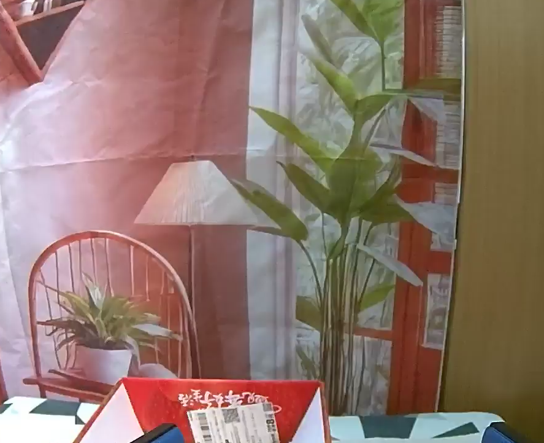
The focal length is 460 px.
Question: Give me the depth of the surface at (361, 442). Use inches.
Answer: Maybe 26.7 in.

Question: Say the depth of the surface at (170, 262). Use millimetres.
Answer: Roughly 908 mm.

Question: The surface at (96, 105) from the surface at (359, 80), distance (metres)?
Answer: About 0.524 m apart.

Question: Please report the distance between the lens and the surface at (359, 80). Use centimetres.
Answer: Depth: 82.7 cm.

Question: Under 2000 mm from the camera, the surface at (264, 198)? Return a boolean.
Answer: true

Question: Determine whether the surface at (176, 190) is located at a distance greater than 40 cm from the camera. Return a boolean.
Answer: true

